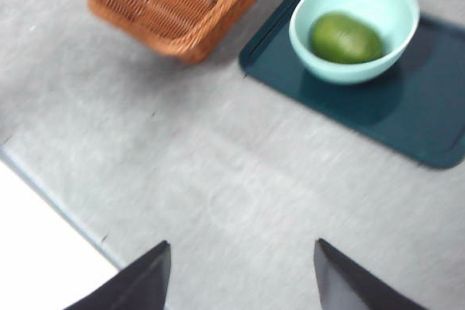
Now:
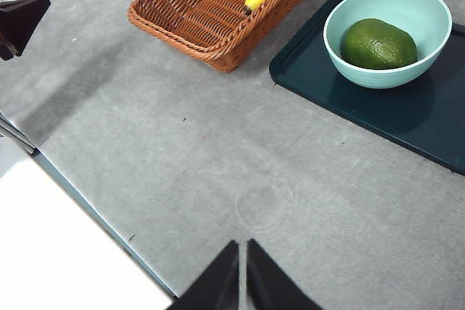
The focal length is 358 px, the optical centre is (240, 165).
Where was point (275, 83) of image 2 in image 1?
[245, 75]
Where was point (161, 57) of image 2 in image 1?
[126, 47]
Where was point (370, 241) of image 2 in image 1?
[340, 235]
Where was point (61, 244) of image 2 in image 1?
[32, 248]
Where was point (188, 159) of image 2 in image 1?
[159, 157]
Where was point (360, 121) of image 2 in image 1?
[330, 115]
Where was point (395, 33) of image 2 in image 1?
[361, 28]
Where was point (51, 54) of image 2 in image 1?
[9, 44]
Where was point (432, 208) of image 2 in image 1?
[399, 201]
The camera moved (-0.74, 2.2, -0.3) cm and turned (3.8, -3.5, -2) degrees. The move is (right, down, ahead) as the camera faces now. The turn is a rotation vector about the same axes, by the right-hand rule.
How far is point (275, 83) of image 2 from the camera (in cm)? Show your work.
In image 1: (245, 75)
Lens distortion: small
With the camera's turn undone = (245, 75) rotated by (-3.8, 3.5, 2) degrees = (269, 100)
Shift in y = 100 - 83 = 17 px
Pixels from centre = 100 - 165 = -65 px
Depth = (focal length * move down - pixels from centre * move ahead) / shift = (358 * 2.2 - (-65) * (-0.3)) / 17 = (787.6 - 19.5) / 17 = 768.1 / 17 = 45.2 cm
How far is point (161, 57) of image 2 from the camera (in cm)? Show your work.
In image 1: (126, 47)
Lens distortion: small
With the camera's turn undone = (126, 47) rotated by (-3.8, 3.5, 2) degrees = (155, 71)
Shift in y = 71 - 57 = 14 px
Pixels from centre = 71 - 165 = -94 px
Depth = (focal length * move down - pixels from centre * move ahead) / shift = (358 * 2.2 - (-94) * (-0.3)) / 14 = (787.6 - 28.2) / 14 = 759.4 / 14 = 54.2 cm
